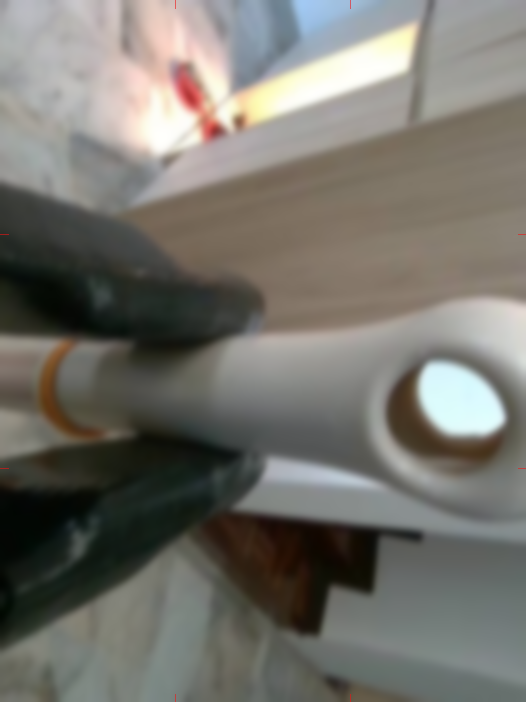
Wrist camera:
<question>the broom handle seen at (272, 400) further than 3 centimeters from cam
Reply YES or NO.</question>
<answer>YES</answer>
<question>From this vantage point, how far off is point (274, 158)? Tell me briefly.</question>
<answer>About 95.3 centimeters from the camera.</answer>
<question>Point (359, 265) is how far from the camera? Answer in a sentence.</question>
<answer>It's roughly 101.8 centimeters from the lens.</answer>
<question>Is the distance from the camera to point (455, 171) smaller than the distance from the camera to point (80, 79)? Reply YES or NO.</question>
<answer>YES</answer>
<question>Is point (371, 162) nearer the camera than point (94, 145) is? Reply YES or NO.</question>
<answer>YES</answer>
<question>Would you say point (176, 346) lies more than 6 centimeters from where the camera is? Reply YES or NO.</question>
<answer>YES</answer>
